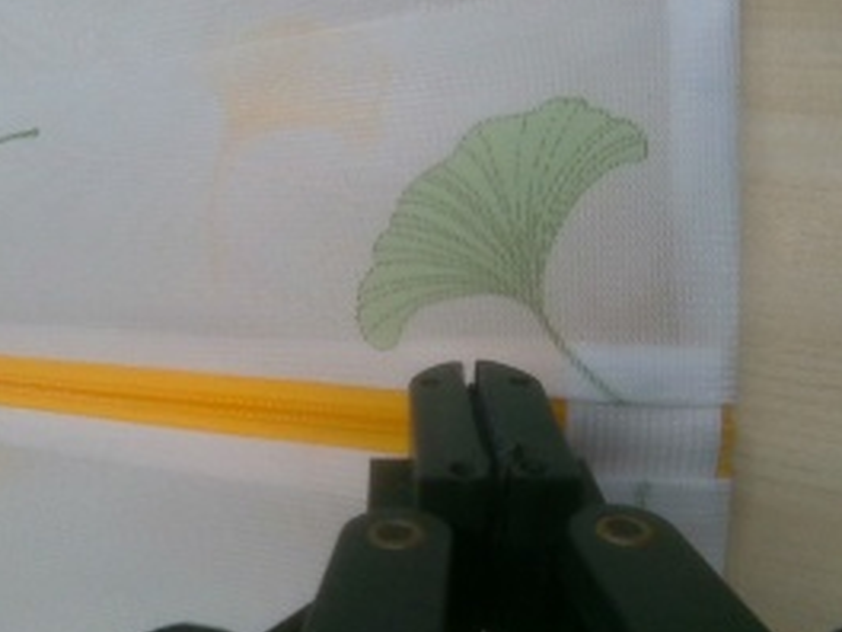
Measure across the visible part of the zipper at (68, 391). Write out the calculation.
True span ≈ 1.2 cm
Edges: (67, 414), (71, 363)
Apparent span = sqrt((71 - 67)^2 + (414 - 363)^2) = 51 px
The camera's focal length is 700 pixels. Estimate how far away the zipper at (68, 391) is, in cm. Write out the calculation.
Depth = focal length * true span / apparent span = 700 * 1.2 / 51 = 16.5 cm
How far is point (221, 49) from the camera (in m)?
0.160
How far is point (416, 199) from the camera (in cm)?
14.0
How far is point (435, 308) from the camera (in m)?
0.123
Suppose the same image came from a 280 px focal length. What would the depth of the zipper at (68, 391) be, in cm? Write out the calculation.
Depth = focal length * true span / apparent span = 280 * 1.2 / 51 = 6.6 cm
